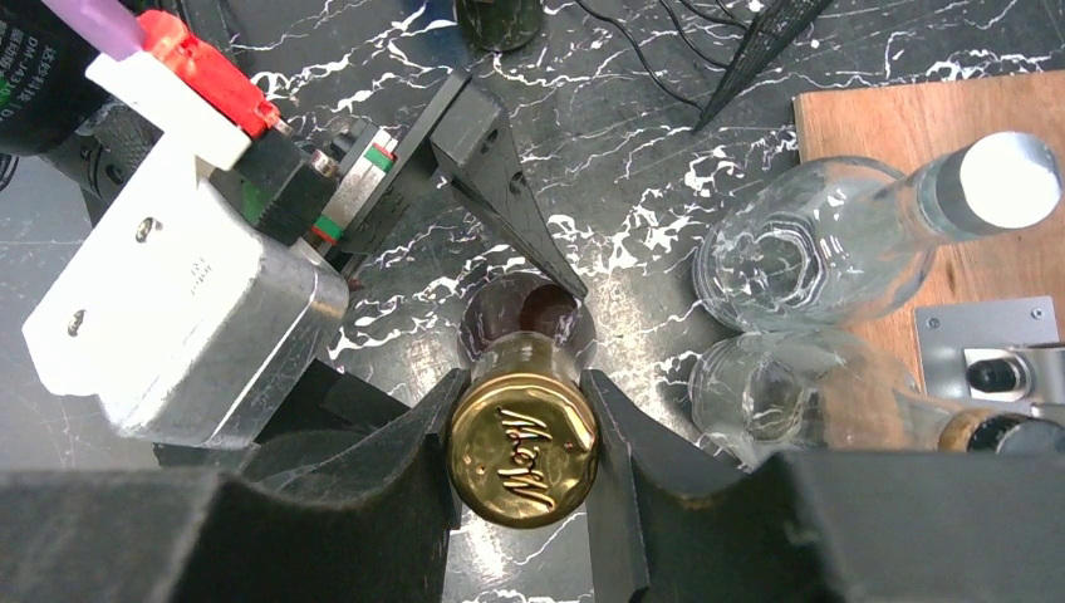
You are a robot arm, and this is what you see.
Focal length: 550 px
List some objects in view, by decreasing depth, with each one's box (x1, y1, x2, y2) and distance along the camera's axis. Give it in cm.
1. wooden board: [795, 72, 1065, 379], 40.8 cm
2. clear glass bottle: [688, 330, 1065, 469], 28.2 cm
3. clear glass bottle: [693, 132, 1061, 332], 25.6 cm

